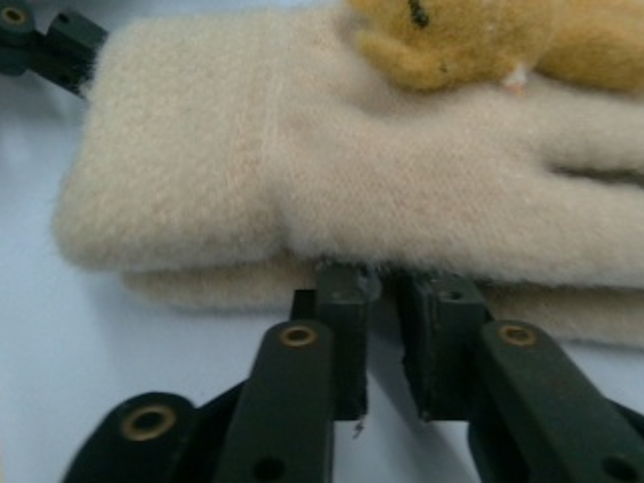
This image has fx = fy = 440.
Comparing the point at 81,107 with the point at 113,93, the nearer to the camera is the point at 113,93.
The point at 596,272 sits 7.7 cm from the camera.
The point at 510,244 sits 7.7 cm from the camera.
